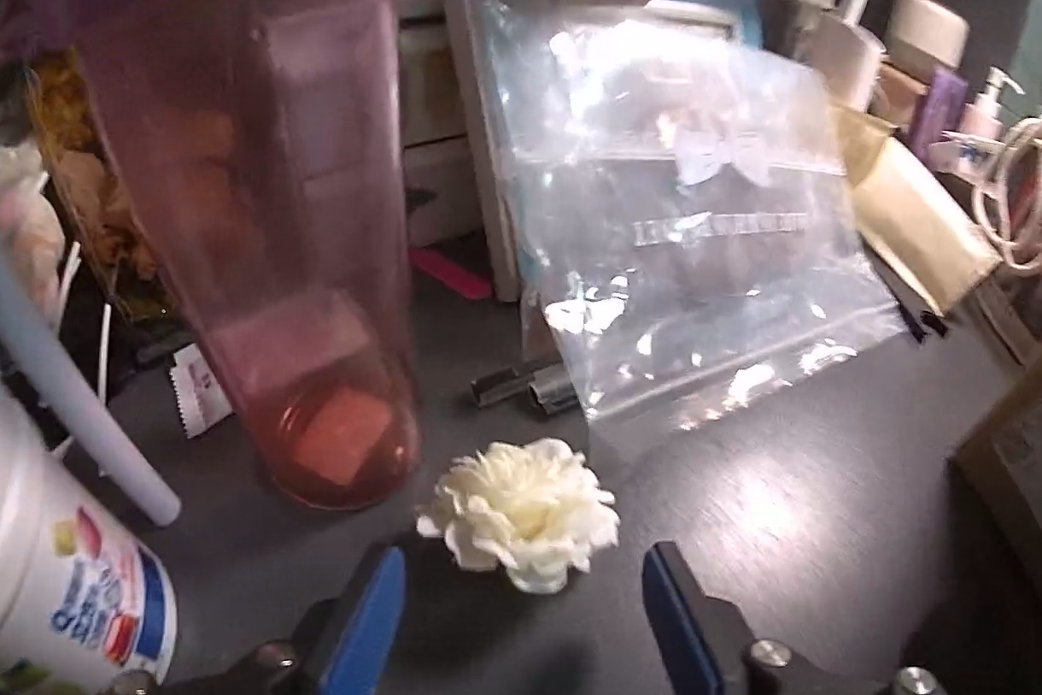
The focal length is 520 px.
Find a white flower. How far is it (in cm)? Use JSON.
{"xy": [532, 511], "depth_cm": 12.6}
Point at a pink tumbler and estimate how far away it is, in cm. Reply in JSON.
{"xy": [200, 52], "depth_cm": 5.1}
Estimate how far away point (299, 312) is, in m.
0.10
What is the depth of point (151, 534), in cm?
14.4
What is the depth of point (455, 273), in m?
0.23
